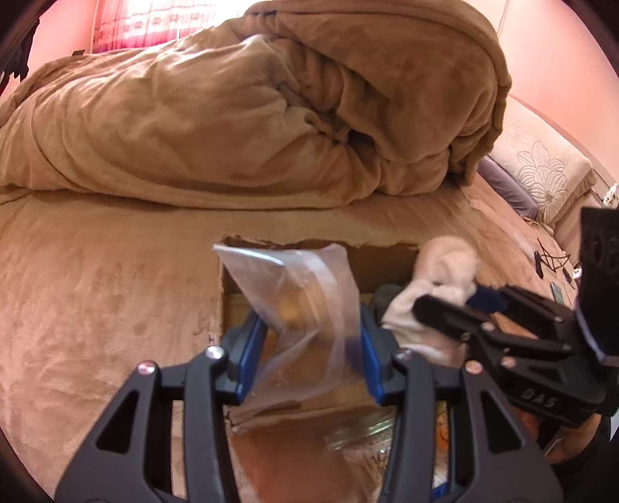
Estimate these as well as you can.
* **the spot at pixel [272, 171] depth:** 0.282 m
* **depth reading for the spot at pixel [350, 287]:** 0.104 m
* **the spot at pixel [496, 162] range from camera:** 0.846 m
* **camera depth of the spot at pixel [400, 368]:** 0.071 m
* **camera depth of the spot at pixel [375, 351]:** 0.080 m
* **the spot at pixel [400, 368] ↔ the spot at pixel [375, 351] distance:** 0.012 m
